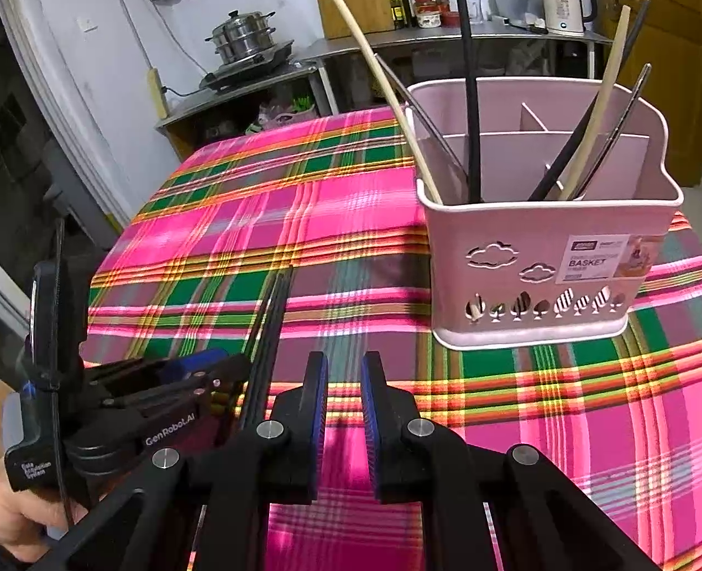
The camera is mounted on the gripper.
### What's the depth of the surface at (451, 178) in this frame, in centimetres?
roughly 17.1 centimetres

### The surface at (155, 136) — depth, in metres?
roughly 1.175 metres

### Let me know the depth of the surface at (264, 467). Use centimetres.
roughly 6.7 centimetres

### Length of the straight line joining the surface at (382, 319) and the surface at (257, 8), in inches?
roughly 65.9 inches

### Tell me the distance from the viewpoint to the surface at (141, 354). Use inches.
roughly 11.0 inches

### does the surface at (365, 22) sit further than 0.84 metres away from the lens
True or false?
true

